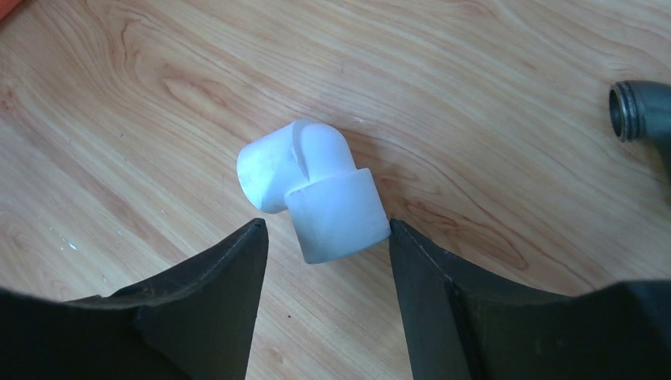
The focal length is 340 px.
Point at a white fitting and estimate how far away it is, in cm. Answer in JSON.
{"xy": [299, 176], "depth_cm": 12.8}
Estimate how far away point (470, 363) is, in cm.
6.7
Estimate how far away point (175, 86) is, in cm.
19.3
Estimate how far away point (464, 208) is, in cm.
14.1
